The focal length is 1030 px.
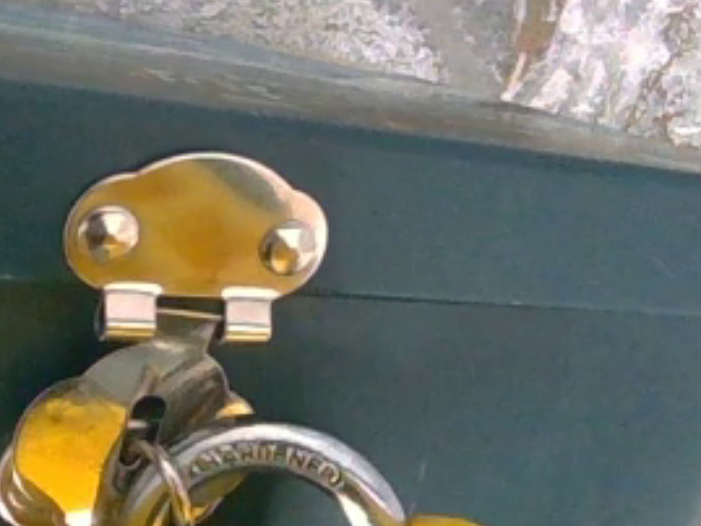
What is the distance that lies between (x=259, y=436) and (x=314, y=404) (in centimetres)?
1.9

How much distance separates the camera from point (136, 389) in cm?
8.5

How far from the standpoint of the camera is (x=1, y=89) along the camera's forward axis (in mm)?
74

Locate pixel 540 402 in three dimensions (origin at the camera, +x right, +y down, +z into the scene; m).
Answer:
(0.021, 0.015, 0.118)

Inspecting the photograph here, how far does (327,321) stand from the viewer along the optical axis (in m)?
0.099

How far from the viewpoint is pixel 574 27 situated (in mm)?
264

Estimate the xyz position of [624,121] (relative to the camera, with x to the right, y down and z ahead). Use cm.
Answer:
(7.2, -3.8, 28.2)

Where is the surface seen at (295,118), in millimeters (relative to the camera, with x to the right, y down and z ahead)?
(-5, -12, 86)

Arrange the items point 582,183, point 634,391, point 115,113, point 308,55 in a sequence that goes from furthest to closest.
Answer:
point 308,55 → point 634,391 → point 582,183 → point 115,113

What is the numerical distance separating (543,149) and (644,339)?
0.032m

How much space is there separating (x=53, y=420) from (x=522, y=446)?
0.056 m

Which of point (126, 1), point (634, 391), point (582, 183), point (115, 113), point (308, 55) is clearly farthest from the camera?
point (308, 55)

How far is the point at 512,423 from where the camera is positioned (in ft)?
0.384

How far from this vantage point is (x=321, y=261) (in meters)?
0.092

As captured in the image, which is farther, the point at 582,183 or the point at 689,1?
the point at 689,1

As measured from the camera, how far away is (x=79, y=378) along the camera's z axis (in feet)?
0.286

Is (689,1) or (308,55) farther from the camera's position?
(689,1)

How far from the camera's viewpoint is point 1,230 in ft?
0.255

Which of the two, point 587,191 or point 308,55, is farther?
point 308,55

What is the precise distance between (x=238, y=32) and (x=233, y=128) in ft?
0.461

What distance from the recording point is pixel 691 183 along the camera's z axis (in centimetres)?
11.0
